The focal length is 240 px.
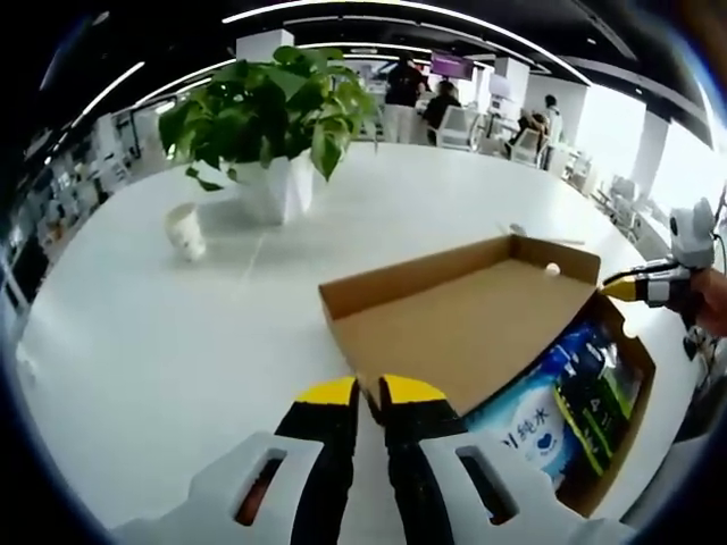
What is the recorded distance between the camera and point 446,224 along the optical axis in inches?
16.88

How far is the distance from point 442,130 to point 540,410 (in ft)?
8.90

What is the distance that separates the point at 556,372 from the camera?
0.505 ft

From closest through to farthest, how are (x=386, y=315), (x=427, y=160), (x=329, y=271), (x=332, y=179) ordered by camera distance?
(x=386, y=315)
(x=329, y=271)
(x=332, y=179)
(x=427, y=160)

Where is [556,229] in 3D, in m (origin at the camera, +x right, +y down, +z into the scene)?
(0.459, -0.104, 0.465)

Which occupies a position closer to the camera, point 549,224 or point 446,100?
point 549,224

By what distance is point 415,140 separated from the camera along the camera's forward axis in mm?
2480

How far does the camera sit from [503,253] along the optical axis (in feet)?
1.04

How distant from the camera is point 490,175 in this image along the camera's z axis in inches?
26.53

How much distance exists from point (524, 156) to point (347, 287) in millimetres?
3213

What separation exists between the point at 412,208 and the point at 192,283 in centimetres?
41.8

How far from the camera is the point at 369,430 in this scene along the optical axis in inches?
7.23

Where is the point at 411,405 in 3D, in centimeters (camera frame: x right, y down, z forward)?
(1.5, 5.1, 8.1)

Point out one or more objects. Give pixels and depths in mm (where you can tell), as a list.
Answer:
- potted plant (273, 114): 244 mm
- blue-and-white soft pack (528, 422): 137 mm
- green-and-black pack (596, 392)
- table (148, 341)
- brown shoe box (454, 321): 209 mm
- paper cup (184, 231): 285 mm

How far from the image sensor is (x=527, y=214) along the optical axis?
50.2 cm

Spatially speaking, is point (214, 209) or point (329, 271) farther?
point (214, 209)

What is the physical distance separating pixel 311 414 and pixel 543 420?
7.54 inches

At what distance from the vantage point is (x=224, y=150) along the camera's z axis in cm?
25.2
